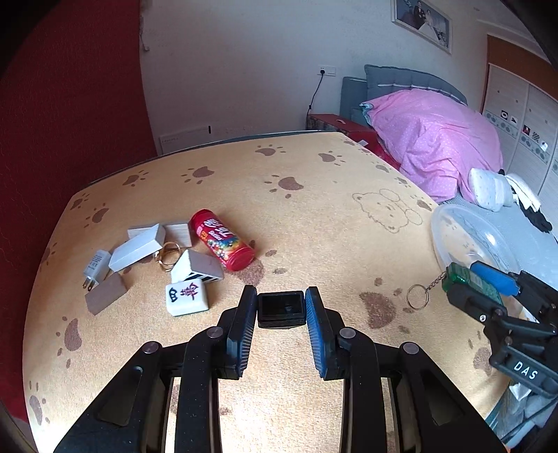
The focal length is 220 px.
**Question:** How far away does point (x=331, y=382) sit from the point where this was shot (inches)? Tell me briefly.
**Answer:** Close to 5.9 inches.

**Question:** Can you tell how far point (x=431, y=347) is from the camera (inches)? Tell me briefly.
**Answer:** 6.3 inches from the camera.

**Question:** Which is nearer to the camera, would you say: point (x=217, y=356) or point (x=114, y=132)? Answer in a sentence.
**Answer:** The nearer one is point (x=217, y=356).

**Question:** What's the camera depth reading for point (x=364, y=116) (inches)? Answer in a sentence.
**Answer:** It's about 53.9 inches away.

